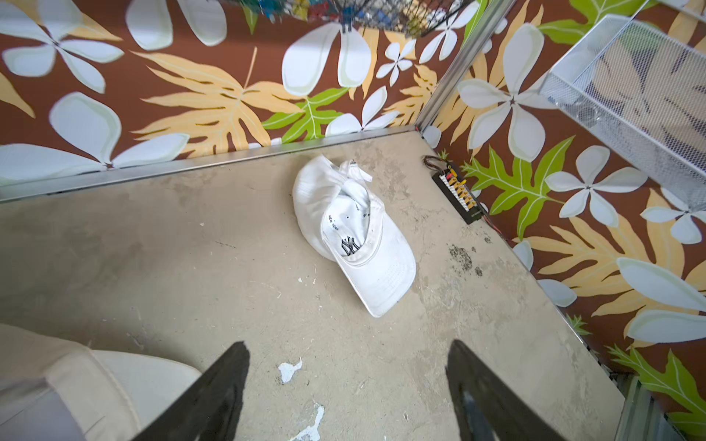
side offset from the gripper to the white cotton baseball cap: left: 0.6 cm
forward reach from the fingertips to the white cotton baseball cap: 32.8 cm
